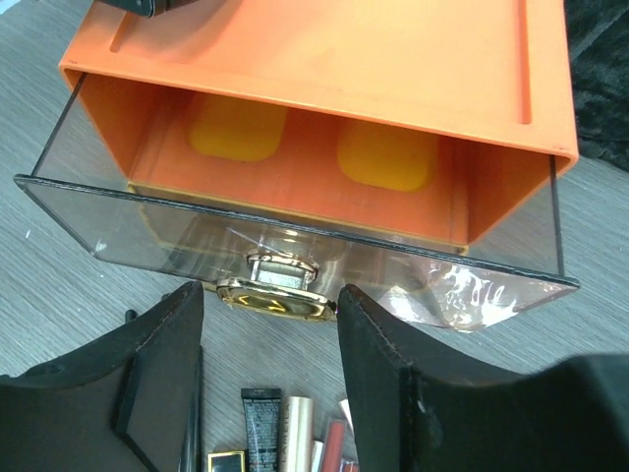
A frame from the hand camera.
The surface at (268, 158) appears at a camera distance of 20.2 cm.
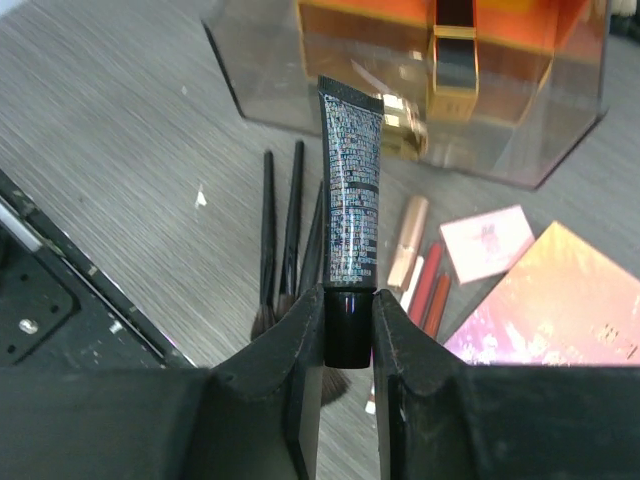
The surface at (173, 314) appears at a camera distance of 35.5 cm.
